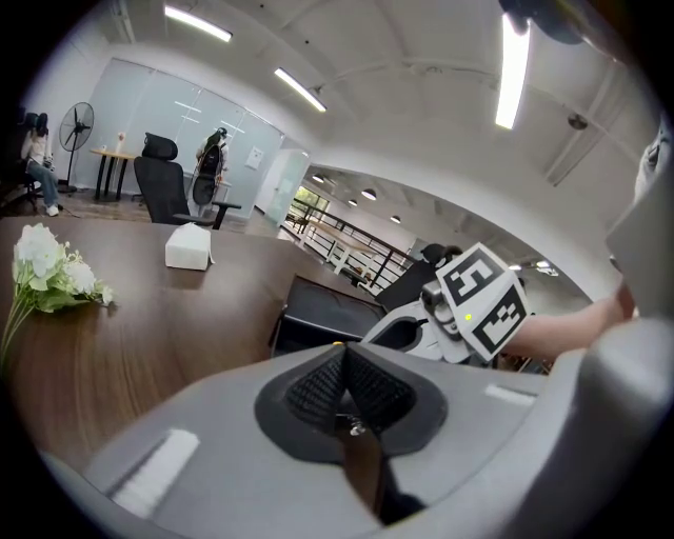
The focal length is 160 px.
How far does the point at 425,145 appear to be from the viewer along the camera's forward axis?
2265 millimetres

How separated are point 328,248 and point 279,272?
3.106 meters

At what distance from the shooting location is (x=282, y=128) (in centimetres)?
293.6

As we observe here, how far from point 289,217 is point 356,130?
3.010 metres

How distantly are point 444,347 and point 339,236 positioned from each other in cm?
232.3

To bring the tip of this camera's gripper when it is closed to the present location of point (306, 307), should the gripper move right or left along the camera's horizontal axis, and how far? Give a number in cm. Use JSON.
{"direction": "left", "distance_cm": 6.2}

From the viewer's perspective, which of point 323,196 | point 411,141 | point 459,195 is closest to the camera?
point 459,195

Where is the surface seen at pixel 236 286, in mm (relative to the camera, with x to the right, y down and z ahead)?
(-228, 42, 313)

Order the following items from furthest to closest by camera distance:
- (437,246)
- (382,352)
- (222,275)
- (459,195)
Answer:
1. (459,195)
2. (437,246)
3. (222,275)
4. (382,352)

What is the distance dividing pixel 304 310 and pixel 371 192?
466.9 centimetres

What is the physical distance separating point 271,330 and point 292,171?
4.954 metres

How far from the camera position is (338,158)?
3.403 metres

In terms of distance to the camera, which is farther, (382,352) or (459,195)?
(459,195)

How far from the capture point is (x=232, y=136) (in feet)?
7.601

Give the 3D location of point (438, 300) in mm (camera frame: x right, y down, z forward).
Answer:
(106, 35, 152)

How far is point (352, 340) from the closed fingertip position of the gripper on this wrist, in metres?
0.155

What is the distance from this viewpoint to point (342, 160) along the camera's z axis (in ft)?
10.914

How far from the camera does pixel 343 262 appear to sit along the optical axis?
2140 mm

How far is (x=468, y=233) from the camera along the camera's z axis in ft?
10.641

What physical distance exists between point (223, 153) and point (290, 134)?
7.333ft

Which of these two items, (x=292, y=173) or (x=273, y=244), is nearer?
(x=273, y=244)

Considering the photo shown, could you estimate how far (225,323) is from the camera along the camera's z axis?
0.220 meters

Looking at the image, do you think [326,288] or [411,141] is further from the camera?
[411,141]

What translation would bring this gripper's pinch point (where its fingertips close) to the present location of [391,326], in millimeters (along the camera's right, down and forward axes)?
(61, 26, 88)

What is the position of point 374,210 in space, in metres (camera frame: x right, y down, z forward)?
(1.033, -1.705, 4.435)

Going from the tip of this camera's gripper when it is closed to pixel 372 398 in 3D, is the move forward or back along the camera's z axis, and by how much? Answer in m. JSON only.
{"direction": "back", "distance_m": 0.034}

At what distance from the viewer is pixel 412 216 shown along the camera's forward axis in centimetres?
391.2
